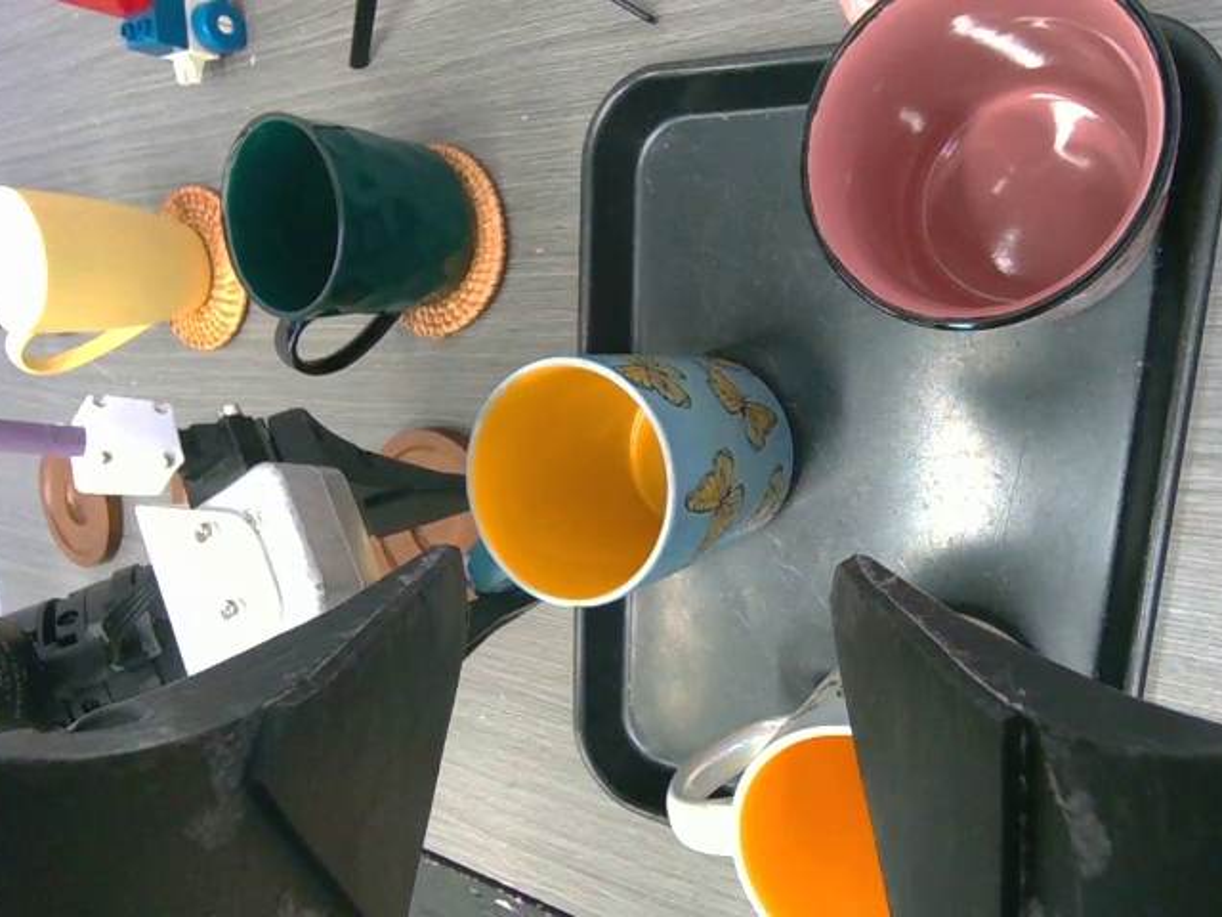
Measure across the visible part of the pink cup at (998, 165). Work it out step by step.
Real span ≈ 8.6 cm
Edges: (804, 165), (1171, 165)
Span in the image = 1171 - 804 = 367 px
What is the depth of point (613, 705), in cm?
42.5
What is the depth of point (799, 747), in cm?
25.5
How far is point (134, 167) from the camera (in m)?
0.575
